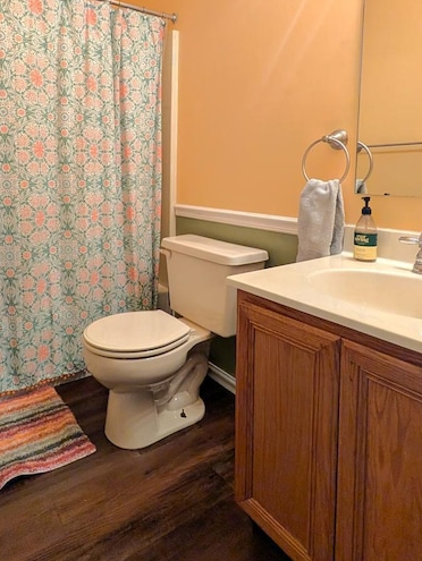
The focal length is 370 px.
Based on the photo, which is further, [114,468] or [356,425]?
[114,468]

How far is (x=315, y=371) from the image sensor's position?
94 cm

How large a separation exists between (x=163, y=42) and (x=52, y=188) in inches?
41.0

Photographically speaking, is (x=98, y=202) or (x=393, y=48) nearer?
(x=393, y=48)

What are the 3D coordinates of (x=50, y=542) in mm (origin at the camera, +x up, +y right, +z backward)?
(-739, -485, -1211)

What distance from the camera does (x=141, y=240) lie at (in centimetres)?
206

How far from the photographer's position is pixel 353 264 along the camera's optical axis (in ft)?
4.02

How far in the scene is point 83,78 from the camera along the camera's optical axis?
1623 millimetres

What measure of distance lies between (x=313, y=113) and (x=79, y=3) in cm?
125

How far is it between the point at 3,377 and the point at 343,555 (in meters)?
1.49

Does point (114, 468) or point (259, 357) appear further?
point (114, 468)

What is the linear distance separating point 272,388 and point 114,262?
1204 mm

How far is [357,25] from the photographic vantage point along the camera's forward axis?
1.16 meters

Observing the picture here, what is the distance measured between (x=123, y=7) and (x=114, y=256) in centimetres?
134

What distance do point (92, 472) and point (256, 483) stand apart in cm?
64

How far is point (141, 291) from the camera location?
213cm

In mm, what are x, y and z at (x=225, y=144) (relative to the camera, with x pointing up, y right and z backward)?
(665, 62, -1705)

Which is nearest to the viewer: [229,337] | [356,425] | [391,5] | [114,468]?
[356,425]

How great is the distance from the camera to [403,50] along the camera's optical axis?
1092mm

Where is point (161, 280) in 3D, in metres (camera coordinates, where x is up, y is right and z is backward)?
(0.02, -0.30, -2.16)

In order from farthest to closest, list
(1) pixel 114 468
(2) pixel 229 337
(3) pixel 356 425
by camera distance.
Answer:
1. (2) pixel 229 337
2. (1) pixel 114 468
3. (3) pixel 356 425

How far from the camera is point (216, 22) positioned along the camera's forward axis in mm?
1580

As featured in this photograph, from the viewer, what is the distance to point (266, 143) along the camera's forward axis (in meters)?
1.52
